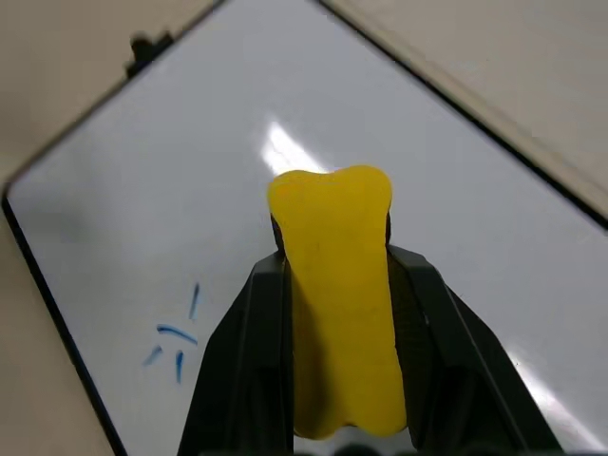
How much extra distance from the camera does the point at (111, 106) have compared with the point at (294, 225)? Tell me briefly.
Roughly 0.093 m farther from the camera.

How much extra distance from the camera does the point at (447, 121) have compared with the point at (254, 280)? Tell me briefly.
Roughly 0.077 m farther from the camera.

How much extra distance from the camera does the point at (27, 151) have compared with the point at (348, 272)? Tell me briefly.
Roughly 0.103 m farther from the camera.

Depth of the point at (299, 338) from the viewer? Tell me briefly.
0.086 m from the camera.

